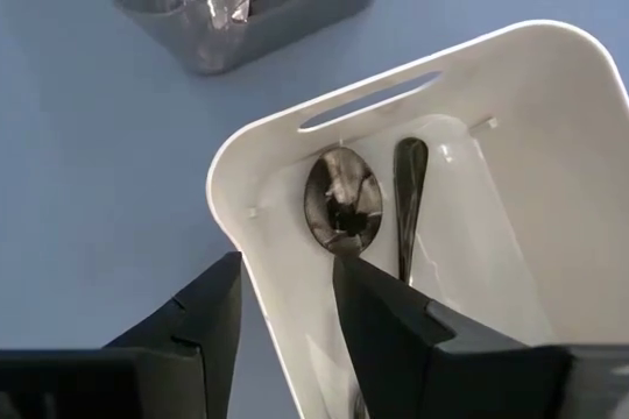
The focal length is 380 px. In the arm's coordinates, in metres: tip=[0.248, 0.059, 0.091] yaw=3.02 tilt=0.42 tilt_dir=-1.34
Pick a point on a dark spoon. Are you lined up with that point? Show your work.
Dark spoon: at (344, 210)
Spot straight below the gripper: (308, 252)
Offset right in the picture ~ 0.018 m
Offset up in the picture ~ 0.021 m
Picture right, in the arm's axes = (cos(yaw), sin(yaw)) = (cos(3.02), sin(3.02)) = (-0.993, 0.121)
Picture up, in the arm's axes = (-sin(yaw), cos(yaw)) = (-0.121, -0.993)
Move = offset right * picture right + offset up * picture up = 0.018 * (-0.993, 0.121) + 0.021 * (-0.121, -0.993) = (-0.020, -0.019) m
Target = tip + move = (0.248, 0.059) + (-0.020, -0.019) = (0.228, 0.040) m
Distance to move = sqrt((-0.020)**2 + (-0.019)**2) = 0.028 m
Lined up (within 0.02 m)? 0.028 >= 0.02, so no
